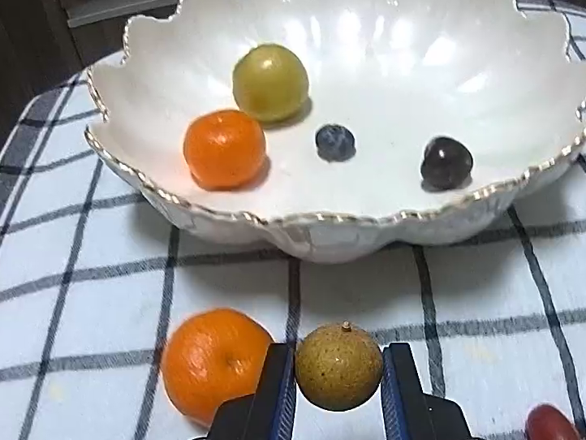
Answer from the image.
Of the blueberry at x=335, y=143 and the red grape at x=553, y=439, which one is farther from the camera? blueberry
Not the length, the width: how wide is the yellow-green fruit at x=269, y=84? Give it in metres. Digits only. 0.046
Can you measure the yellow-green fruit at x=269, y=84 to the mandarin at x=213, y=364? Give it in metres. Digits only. 0.174
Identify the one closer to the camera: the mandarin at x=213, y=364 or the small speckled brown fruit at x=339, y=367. small speckled brown fruit
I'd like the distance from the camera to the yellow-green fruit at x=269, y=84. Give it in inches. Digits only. 11.0
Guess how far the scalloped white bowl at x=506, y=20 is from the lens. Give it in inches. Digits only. 11.9
